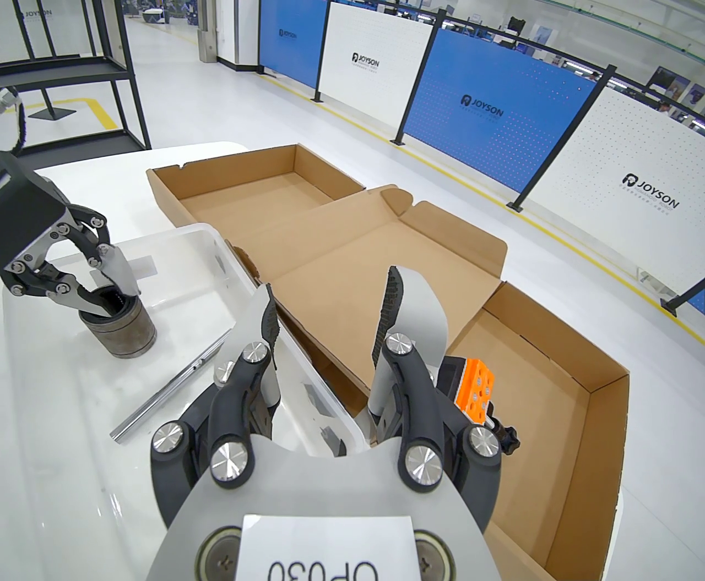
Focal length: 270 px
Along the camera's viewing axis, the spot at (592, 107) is one hundred sixty-four centimetres out.
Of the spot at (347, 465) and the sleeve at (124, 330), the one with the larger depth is the sleeve at (124, 330).
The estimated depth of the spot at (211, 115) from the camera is two hundred forty-one centimetres.
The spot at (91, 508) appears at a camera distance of twenty-one centimetres.
